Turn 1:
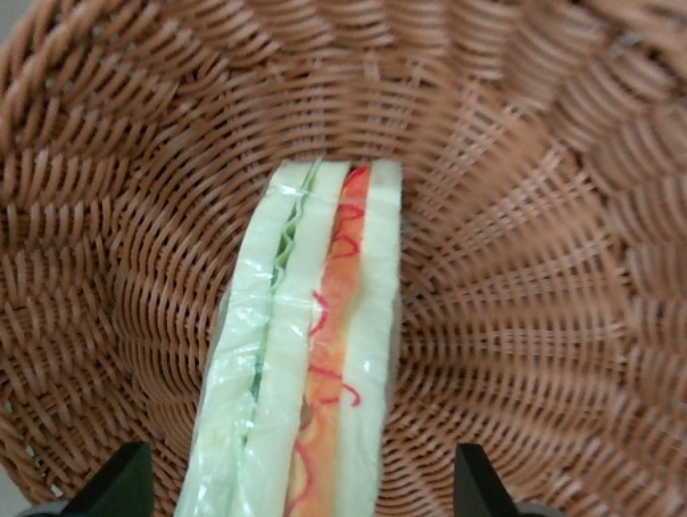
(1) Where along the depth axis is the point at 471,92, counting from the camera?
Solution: 18.3 cm
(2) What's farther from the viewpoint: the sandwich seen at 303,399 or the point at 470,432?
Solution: The point at 470,432
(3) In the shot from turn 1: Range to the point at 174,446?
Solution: 24.2 cm
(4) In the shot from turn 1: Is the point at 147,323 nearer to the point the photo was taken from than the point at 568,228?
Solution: No
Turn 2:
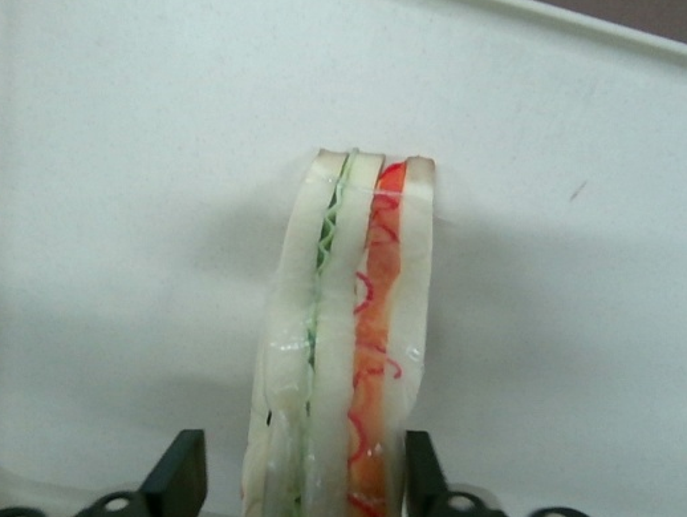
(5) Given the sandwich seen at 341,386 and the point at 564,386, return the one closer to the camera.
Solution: The sandwich seen at 341,386
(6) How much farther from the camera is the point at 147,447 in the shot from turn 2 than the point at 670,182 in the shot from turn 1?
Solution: 7.4 cm
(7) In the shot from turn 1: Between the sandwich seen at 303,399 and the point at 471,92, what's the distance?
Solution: 12.1 cm
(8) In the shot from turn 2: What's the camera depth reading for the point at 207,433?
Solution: 23.4 cm
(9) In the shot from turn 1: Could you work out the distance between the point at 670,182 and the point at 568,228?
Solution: 3.7 cm
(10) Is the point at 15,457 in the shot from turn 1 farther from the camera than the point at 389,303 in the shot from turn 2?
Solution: Yes
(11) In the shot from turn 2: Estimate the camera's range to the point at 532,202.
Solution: 21.0 cm
